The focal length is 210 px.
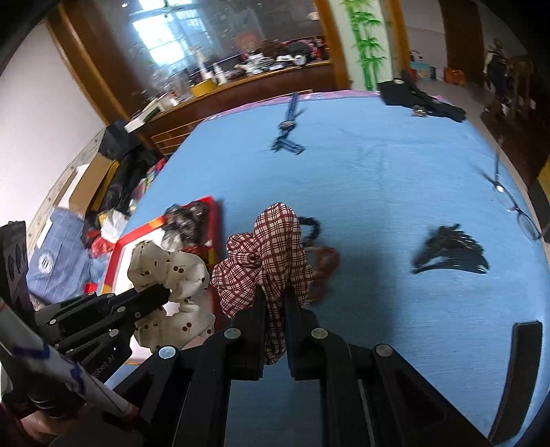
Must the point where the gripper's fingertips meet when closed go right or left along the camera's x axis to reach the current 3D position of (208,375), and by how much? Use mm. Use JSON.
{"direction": "left", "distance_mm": 21}

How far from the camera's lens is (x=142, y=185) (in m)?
1.030

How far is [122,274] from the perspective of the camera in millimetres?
348

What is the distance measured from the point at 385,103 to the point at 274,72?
424 mm

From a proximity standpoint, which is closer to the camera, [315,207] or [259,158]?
[315,207]

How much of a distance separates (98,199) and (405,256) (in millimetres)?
1299

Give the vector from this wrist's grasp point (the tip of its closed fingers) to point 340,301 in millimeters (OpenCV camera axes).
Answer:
(74, 33, 85)

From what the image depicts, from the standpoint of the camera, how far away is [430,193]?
24.5cm

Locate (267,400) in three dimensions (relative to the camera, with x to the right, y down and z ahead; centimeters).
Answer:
(-0.4, 17.1, 17.4)

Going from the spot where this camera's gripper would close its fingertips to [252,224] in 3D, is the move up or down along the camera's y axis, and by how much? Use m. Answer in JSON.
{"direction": "up", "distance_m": 0.056}

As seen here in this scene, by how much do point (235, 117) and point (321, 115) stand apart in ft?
0.955

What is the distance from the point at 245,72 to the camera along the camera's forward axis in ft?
2.287

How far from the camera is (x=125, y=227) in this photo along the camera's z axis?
455mm

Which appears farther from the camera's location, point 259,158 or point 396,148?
point 259,158

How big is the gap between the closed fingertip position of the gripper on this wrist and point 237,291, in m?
0.023

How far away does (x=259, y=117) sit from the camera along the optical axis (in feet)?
1.756

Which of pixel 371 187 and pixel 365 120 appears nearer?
pixel 371 187

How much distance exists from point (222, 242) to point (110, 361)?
24.9 centimetres

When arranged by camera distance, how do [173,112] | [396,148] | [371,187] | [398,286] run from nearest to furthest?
[398,286], [371,187], [396,148], [173,112]

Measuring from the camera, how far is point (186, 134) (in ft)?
3.072

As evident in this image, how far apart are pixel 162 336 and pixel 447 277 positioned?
29.7 cm

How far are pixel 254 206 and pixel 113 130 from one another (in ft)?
4.392

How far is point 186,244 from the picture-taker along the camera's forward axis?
297mm

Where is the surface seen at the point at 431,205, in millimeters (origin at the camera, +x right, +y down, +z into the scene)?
(229, -46, 235)

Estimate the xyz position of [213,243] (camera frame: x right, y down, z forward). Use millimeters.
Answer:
(-80, 8, 283)

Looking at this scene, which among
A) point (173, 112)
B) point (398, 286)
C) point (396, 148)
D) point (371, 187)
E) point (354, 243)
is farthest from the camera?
point (173, 112)

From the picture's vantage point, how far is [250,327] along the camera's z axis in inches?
3.42
